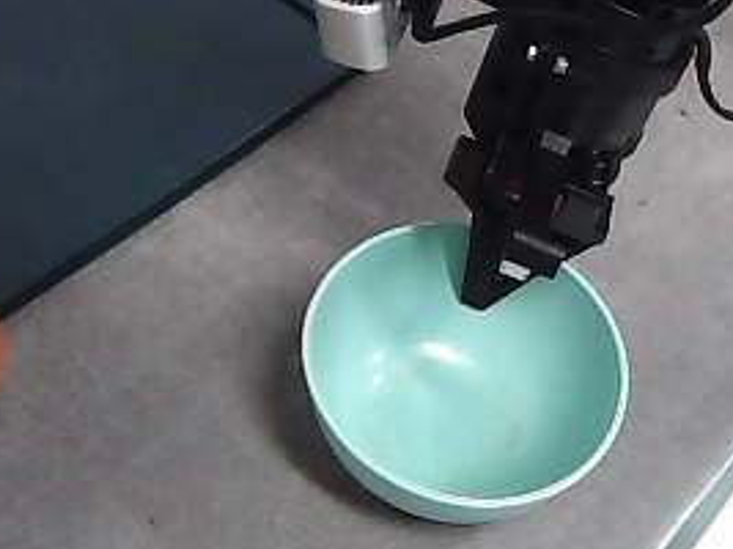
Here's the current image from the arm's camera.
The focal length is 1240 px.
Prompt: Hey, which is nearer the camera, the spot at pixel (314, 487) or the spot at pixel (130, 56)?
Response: spot at pixel (314, 487)

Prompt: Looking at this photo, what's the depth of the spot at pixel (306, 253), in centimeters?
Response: 54.3

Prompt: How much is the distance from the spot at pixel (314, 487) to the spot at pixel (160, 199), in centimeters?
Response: 15.3

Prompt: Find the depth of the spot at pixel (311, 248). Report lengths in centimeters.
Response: 54.5

